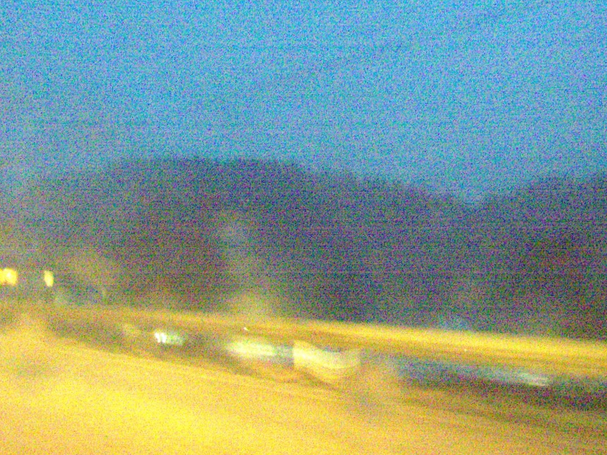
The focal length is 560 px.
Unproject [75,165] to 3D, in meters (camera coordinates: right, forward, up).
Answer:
(-1.27, 3.09, 0.34)

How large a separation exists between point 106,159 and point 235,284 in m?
27.9

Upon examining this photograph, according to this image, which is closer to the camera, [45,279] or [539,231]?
[539,231]

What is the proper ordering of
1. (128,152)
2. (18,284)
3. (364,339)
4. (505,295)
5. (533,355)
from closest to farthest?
(128,152), (533,355), (364,339), (505,295), (18,284)

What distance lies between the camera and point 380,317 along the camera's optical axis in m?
6.82

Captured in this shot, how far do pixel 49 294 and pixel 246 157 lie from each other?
7913 centimetres

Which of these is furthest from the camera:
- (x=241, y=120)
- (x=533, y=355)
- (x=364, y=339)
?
(x=364, y=339)

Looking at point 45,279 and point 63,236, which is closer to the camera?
point 63,236

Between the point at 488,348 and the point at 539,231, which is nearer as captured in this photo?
the point at 488,348

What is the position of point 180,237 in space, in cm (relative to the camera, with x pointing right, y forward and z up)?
(-802, 3620, -66)

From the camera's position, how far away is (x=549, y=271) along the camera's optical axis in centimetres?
2095

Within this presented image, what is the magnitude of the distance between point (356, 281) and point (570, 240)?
3247 centimetres

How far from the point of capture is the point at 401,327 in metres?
6.73

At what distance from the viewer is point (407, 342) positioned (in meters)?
6.64

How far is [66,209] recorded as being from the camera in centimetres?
328

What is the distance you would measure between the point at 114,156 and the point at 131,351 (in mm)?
29377

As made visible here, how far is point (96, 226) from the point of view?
4.15 m

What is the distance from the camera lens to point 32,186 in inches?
125

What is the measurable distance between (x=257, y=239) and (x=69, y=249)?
1.81 meters

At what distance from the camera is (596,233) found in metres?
20.8

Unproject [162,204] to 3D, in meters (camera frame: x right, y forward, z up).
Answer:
(-8.87, 34.93, 1.43)

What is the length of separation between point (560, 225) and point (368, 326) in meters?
17.0

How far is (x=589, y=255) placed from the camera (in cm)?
1934
